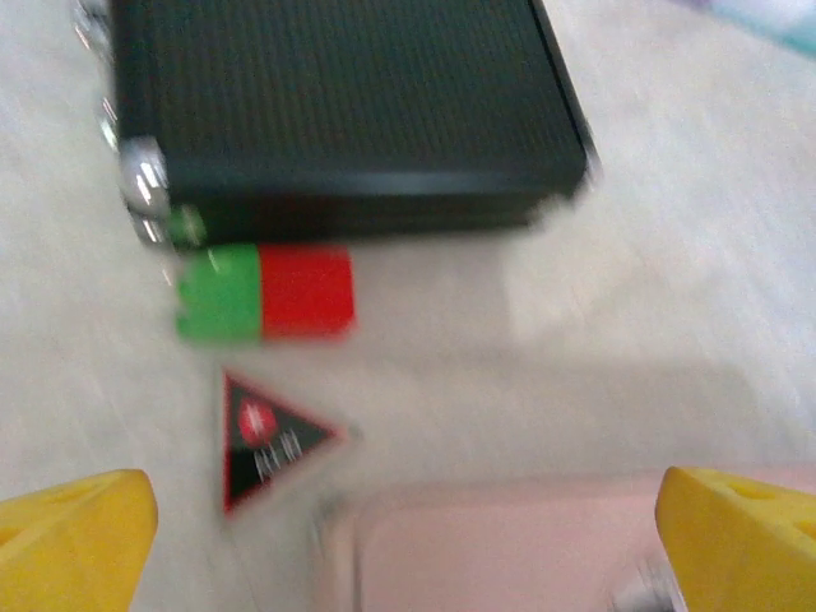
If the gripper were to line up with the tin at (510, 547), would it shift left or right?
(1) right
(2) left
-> 1
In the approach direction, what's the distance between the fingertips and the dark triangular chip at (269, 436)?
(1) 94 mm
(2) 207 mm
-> 1
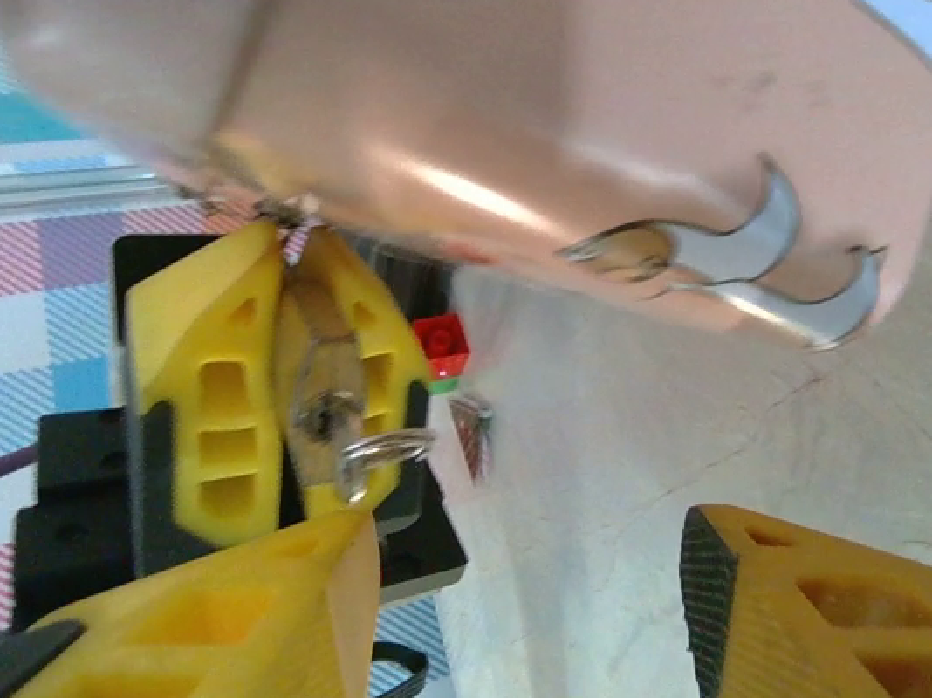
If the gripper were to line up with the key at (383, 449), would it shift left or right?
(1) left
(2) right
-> 1
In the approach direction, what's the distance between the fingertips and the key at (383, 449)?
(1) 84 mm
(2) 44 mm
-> 2
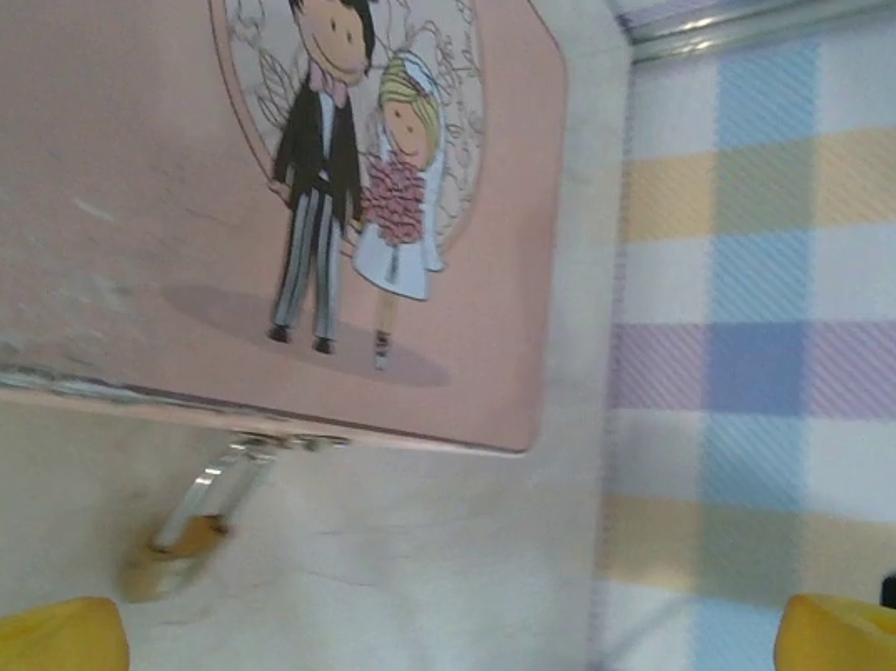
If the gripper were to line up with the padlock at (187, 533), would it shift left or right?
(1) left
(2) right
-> 1
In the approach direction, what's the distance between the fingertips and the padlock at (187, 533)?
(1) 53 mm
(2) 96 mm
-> 2
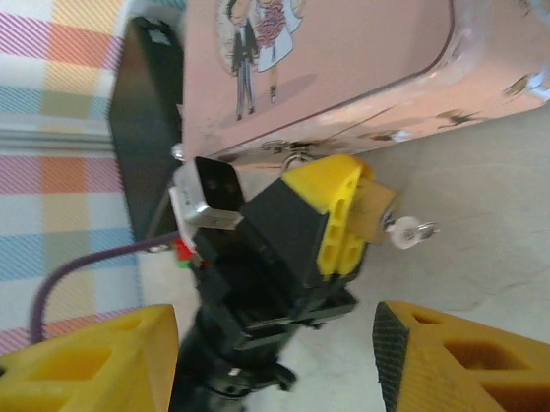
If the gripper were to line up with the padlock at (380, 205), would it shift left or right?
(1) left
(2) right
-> 2
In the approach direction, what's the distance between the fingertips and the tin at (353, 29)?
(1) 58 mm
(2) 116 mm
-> 2
